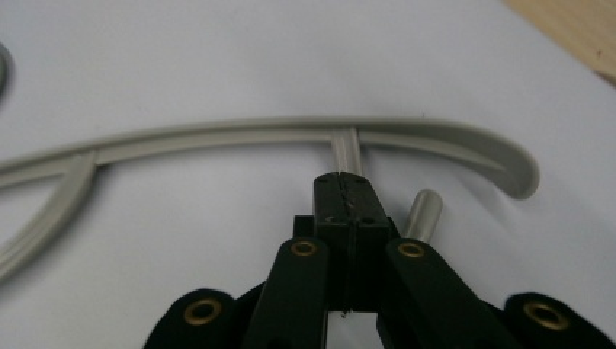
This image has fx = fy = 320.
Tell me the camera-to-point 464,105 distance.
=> That's 163 millimeters.
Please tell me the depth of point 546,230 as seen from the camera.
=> I'd estimate 144 millimeters.
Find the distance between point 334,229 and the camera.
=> It's 81 millimeters away.
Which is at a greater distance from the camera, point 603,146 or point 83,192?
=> That would be point 603,146.
